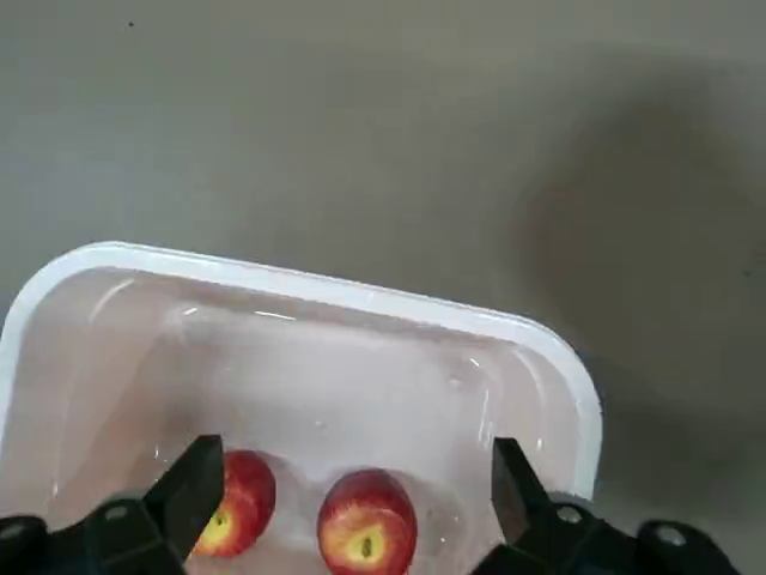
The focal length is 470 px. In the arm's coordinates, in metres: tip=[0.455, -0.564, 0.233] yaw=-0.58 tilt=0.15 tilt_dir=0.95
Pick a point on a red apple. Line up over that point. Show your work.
Red apple: pixel (243, 514)
Where the gripper would land: (378, 359)
Error right in the image ≈ -0.095 m
Error up in the image ≈ -0.104 m
Image right, in the arm's axes = (cos(yaw), sin(yaw)) = (cos(-0.58), sin(-0.58)) = (0.836, -0.548)
Image up, in the arm's axes = (-sin(yaw), cos(yaw)) = (0.548, 0.836)
Move = error right · image right + error up · image up = -0.095 · (0.836, -0.548) + (-0.104) · (0.548, 0.836) = (-0.136, -0.035) m
New position = tip + move = (0.455, -0.564) + (-0.136, -0.035) = (0.319, -0.599) m
Length of the move = √((-0.136)² + (-0.035)²) = 0.140 m
Lined up already (within 0.02 m)? 0.140 ≥ 0.02, so no
